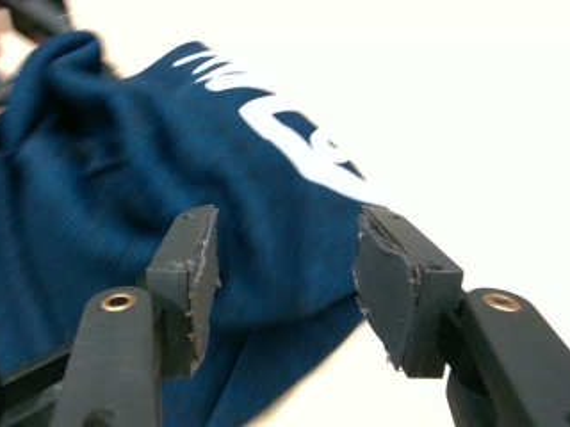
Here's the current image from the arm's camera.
Q: Is the surface at (255, 248) farther from the camera than the surface at (551, 145), or is it the other way around?
A: surface at (551, 145)
Q: From the camera, how far is the surface at (132, 136)? (Unit: cm) Round it.
A: 19
Q: From where the camera is, is the surface at (533, 251) the more distant one compared to the surface at (253, 379)?
A: yes
Q: Let me know the depth of the surface at (282, 198). (Unit: cm) Round it.
A: 18
Q: The surface at (132, 136) to the surface at (551, 145), how far? (Unit: cm) Round it.
A: 22
Q: Depth estimate for the surface at (97, 281), please. (Unit: cm) Round it.
A: 17
